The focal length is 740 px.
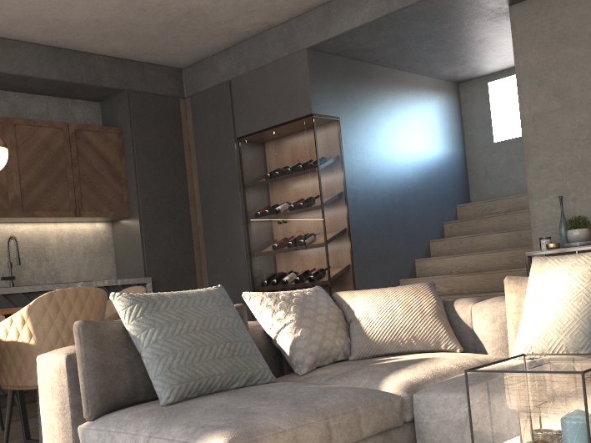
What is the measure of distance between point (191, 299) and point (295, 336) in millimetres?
576

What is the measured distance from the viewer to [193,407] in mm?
2372

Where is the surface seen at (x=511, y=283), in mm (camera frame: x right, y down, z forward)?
(934, 267, 3173)

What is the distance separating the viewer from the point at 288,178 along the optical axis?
21.7 ft

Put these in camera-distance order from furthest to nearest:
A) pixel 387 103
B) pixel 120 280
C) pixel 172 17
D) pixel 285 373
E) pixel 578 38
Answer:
pixel 387 103 → pixel 120 280 → pixel 172 17 → pixel 578 38 → pixel 285 373

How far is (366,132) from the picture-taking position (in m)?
6.89

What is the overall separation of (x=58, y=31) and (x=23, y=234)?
1.82 metres

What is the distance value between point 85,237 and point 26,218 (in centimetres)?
80

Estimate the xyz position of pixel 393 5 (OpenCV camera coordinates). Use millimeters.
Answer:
(754, -1647, 5782)

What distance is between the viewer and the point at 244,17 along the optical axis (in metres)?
6.43

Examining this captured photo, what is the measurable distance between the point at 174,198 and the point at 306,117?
1.70 m

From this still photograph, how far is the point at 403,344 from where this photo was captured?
3.28 meters

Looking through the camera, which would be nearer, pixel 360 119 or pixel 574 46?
pixel 574 46

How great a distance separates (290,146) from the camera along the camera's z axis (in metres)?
6.60

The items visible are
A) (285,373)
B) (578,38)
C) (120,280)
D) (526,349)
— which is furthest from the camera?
(120,280)

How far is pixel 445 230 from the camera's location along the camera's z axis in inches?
299

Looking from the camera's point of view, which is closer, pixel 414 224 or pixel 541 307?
pixel 541 307

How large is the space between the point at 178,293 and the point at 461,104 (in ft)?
19.6

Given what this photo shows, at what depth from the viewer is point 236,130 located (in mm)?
7086

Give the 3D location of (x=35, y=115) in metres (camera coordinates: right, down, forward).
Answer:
(-2.42, -0.98, 6.96)

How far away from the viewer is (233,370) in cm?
267

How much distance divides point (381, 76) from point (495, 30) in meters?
1.16

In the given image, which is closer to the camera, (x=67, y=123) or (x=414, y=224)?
(x=67, y=123)
